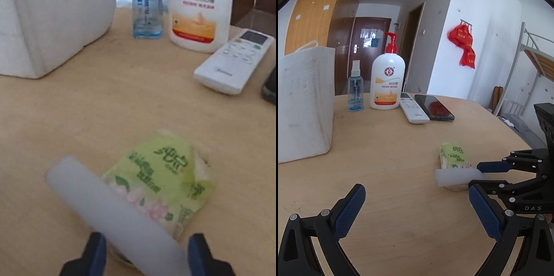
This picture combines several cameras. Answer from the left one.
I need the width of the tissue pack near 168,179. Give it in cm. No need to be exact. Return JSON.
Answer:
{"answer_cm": 5}
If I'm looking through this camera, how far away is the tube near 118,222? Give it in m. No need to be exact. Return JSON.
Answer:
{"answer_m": 0.12}
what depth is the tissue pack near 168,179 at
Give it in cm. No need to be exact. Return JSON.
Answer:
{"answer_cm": 13}
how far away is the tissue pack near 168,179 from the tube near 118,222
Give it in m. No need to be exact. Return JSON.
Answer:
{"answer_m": 0.03}
